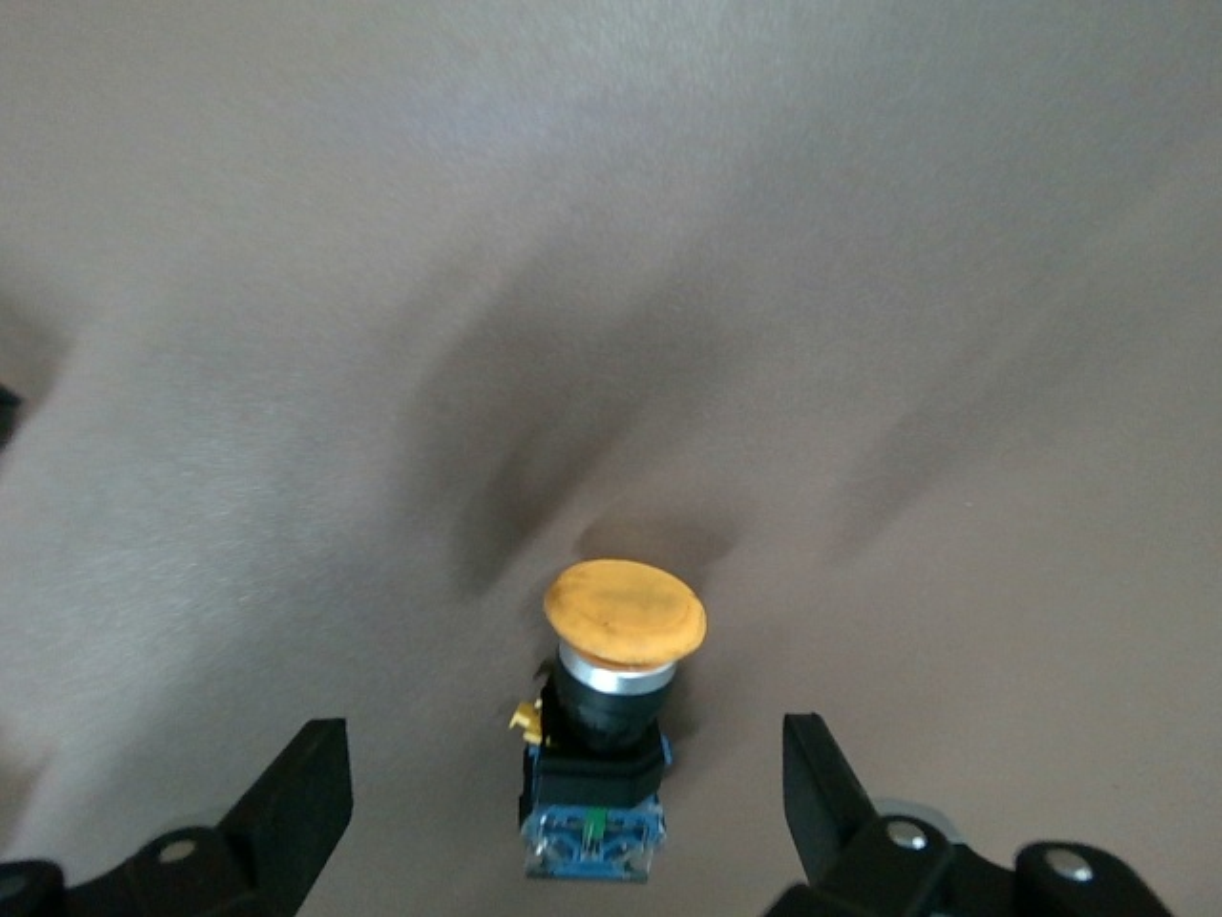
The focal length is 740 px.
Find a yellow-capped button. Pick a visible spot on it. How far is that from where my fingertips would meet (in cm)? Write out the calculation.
Where the fingertips would meet: at (566, 730), depth ≈ 16.4 cm
Yellow-capped button: at (631, 616), depth ≈ 16.9 cm
Forward = object depth - fingertip depth = 16.9 - 16.4 = 0.5 cm
Right of the fingertips ≈ 1.4 cm
Down from the fingertips ≈ -2.4 cm
Straight-line distance = sqrt(forward^2 + right^2 + down^2) = sqrt(0.5^2 + 1.4^2 + (-2.4)^2) = 2.8 cm
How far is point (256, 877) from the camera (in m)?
0.111
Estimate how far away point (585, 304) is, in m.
0.171
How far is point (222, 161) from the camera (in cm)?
15.4
